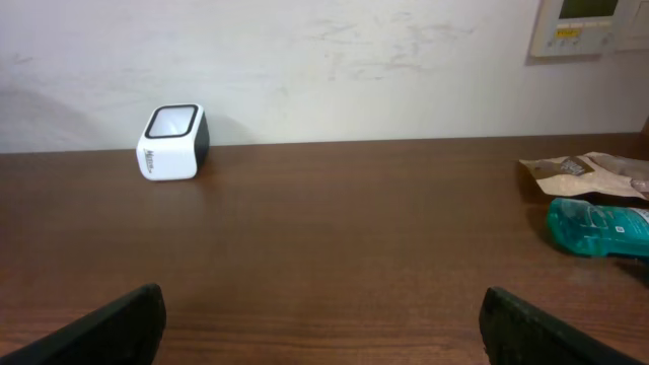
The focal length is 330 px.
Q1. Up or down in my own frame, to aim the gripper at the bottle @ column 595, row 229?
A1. down

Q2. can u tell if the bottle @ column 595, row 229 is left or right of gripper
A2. right

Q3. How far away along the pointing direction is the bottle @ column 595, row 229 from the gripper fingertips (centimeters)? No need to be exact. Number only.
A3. 20

